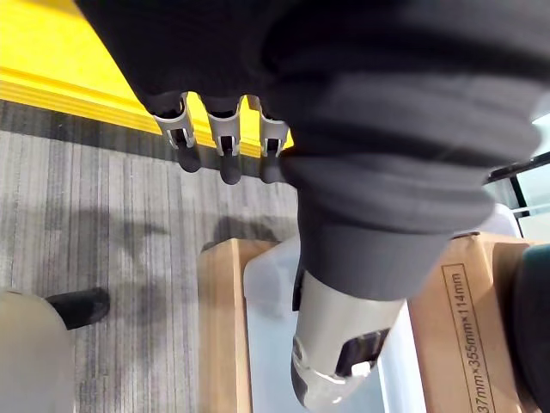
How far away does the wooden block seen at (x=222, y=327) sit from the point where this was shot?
58.4 centimetres, roughly.
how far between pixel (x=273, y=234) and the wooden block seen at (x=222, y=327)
Approximately 27.8 centimetres.
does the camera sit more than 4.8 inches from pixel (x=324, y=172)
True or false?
False
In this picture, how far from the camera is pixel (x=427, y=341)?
It's about 22.2 centimetres away.
